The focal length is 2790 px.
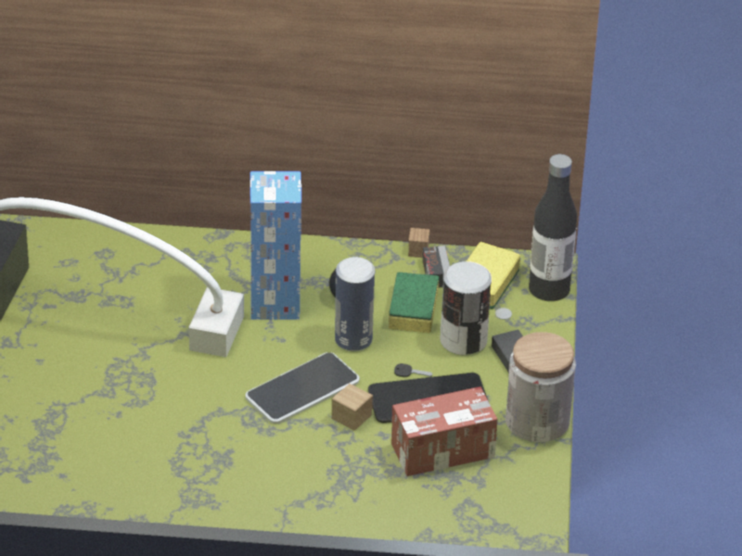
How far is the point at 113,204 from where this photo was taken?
448.1 centimetres

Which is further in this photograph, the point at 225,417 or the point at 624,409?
the point at 624,409

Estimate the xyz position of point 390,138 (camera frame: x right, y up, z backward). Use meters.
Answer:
(0.031, 0.218, -4.352)

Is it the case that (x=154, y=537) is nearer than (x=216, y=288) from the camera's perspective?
Yes

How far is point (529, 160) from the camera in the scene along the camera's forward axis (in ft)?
14.30

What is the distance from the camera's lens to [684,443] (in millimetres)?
4995

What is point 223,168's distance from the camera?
4416mm

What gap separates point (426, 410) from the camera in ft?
12.10

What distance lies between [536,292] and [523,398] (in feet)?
1.00

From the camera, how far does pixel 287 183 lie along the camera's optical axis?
381.9 centimetres

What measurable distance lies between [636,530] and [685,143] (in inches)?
44.05

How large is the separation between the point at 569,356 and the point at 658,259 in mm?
1728

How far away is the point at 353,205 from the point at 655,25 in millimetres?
1719

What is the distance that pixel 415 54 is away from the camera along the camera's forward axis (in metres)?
4.24

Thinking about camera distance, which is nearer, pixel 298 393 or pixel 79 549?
pixel 79 549

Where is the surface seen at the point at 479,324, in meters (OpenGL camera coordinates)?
(0.149, -0.065, -3.845)

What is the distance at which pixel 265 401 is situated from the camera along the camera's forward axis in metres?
3.79
